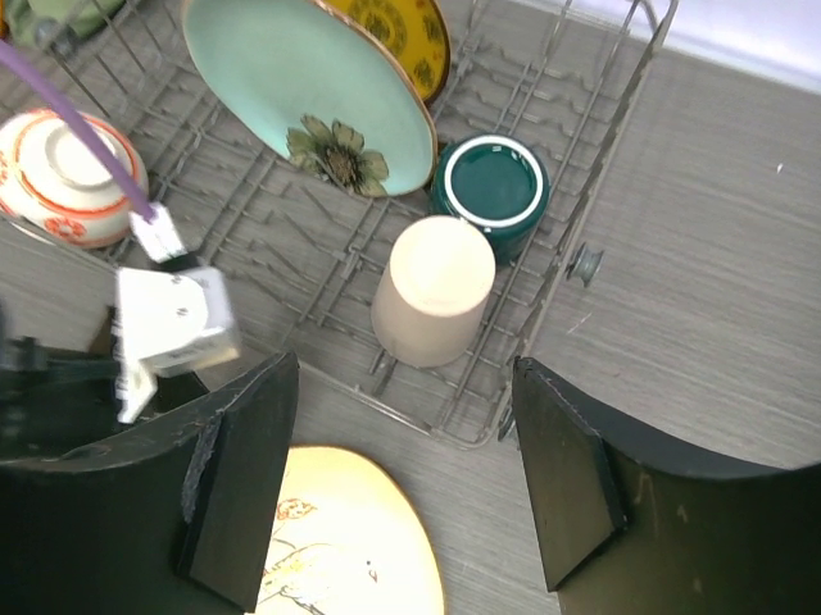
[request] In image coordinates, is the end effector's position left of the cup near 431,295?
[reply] Yes
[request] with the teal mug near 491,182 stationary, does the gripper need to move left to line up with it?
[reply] No
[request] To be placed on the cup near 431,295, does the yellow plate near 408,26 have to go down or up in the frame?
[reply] Down
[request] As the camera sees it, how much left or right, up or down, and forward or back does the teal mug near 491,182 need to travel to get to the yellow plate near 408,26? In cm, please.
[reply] Left: 5.9 centimeters, up: 14.0 centimeters and forward: 5.1 centimeters
